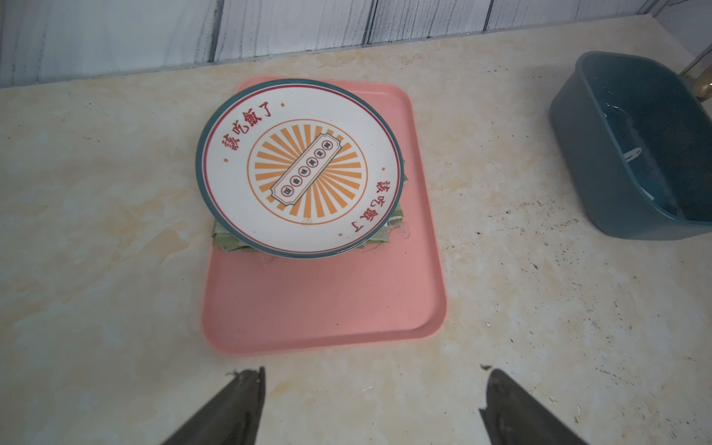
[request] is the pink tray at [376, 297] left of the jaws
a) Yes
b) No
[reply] b
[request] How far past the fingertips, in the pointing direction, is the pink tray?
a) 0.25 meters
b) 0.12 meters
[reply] b
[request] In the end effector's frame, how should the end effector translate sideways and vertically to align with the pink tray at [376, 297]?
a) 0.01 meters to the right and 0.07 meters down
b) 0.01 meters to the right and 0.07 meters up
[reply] a
